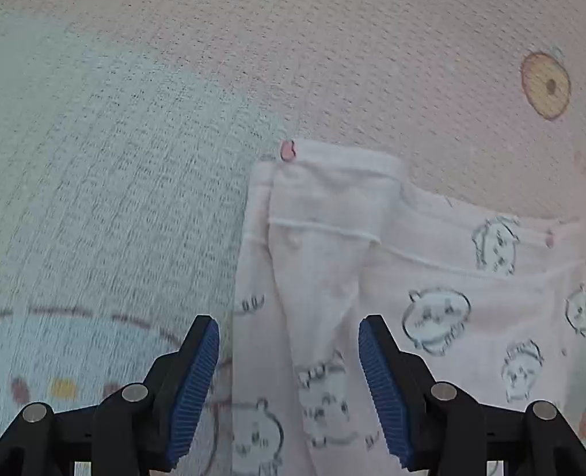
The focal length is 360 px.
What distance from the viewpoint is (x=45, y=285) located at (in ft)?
0.390

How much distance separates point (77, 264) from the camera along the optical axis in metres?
0.126

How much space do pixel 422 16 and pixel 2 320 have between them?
0.300 metres

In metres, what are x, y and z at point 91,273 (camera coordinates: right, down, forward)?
(-0.082, 0.015, 0.127)

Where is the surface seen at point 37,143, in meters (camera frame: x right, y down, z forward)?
(-0.117, -0.043, 0.127)

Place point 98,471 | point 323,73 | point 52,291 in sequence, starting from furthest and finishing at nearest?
point 323,73 > point 52,291 > point 98,471

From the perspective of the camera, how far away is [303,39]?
0.593 feet

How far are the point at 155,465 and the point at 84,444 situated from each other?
0.018 meters

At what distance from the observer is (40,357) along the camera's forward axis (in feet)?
0.366

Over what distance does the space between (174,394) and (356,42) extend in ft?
0.670

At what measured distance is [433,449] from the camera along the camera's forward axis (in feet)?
0.207

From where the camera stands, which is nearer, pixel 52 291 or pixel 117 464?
pixel 117 464

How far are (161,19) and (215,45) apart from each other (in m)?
0.036

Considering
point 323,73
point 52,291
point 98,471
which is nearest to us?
point 98,471

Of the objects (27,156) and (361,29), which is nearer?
(27,156)

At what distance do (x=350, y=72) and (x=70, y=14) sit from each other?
16.8cm

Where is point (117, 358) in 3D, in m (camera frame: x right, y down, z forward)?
(-0.070, 0.049, 0.123)

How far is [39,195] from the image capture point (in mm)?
124

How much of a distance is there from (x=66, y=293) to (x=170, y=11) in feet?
0.511

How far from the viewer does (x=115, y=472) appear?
5.0cm

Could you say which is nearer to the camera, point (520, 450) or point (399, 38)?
point (520, 450)

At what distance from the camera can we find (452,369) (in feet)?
0.549

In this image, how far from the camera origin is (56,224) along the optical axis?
0.125 meters
